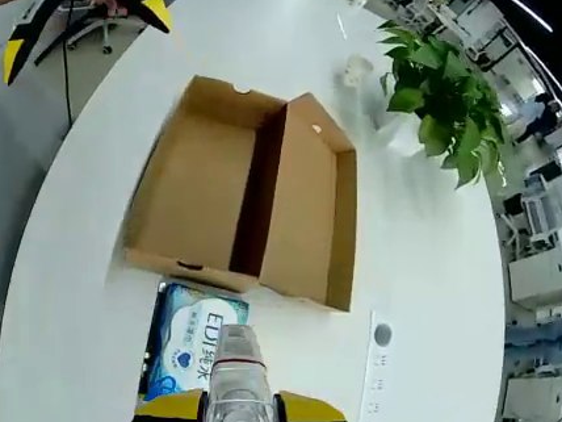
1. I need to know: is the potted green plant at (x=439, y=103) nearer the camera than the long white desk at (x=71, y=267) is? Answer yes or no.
no
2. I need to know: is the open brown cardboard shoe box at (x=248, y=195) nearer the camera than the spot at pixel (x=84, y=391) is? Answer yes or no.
no
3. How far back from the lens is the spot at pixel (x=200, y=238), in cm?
Roughly 36.8 centimeters from the viewpoint.
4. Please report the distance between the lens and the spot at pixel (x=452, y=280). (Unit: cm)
It's 55.9 centimeters away.
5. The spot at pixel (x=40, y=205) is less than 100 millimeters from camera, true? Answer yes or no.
no
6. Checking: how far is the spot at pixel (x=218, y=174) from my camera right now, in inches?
It's about 16.5 inches away.
